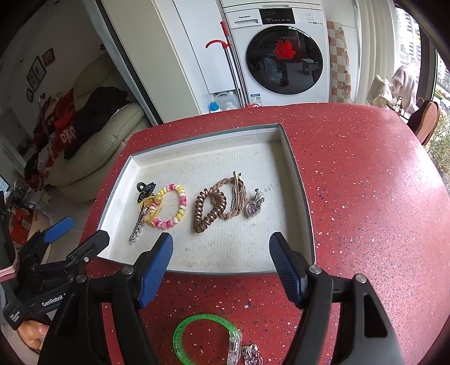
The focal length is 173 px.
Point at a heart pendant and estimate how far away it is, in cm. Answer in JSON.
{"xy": [253, 207], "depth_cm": 20.2}
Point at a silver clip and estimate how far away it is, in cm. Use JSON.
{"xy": [138, 225], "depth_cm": 23.5}
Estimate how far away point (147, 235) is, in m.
0.227
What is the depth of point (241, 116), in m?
0.344
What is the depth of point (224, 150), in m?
0.284
